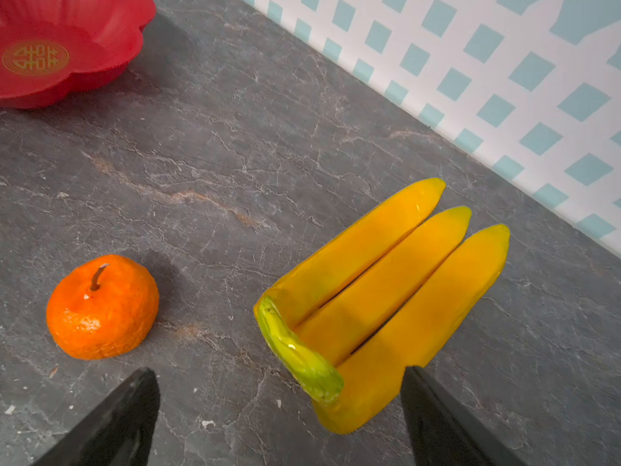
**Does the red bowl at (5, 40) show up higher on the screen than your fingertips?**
yes

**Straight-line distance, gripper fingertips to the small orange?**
around 12.2 centimetres

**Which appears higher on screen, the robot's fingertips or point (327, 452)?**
the robot's fingertips

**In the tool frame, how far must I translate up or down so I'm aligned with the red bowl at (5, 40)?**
11.1 centimetres up

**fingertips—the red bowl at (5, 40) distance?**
around 43.6 centimetres

